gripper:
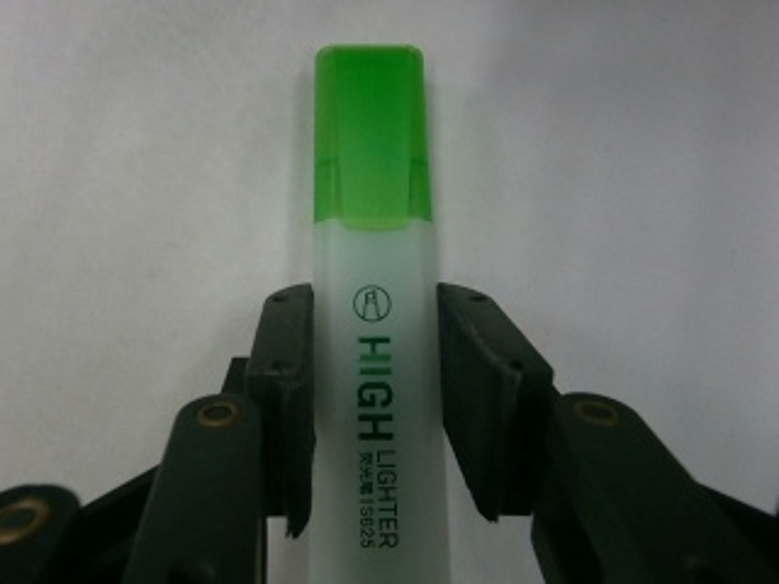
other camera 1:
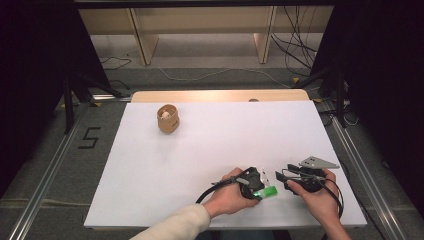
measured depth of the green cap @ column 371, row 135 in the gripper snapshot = 98 millimeters
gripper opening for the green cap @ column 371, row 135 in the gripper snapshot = 21 millimeters
